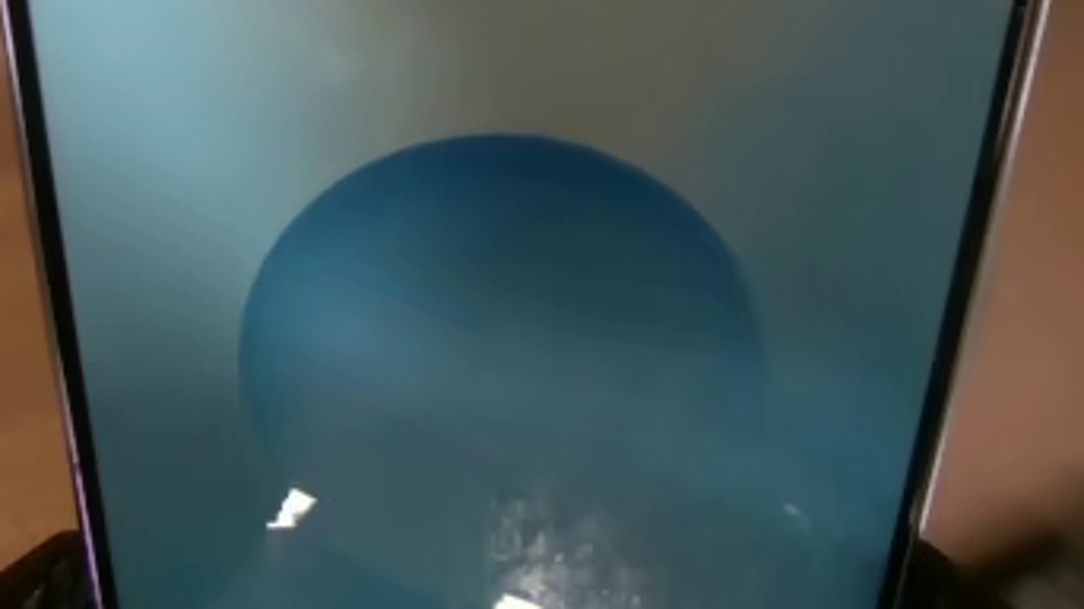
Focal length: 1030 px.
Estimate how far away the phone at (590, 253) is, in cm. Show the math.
Physical span ≈ 6.8 cm
Opposite edges: (39, 253), (974, 253)
Span in the image = 974 - 39 = 935 px
Depth = focal length · physical span / span in the image = 1030 · 6.8 / 935 = 7.5 cm
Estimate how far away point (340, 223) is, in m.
0.07
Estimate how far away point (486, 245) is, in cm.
7.5
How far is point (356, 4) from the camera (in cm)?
6.9
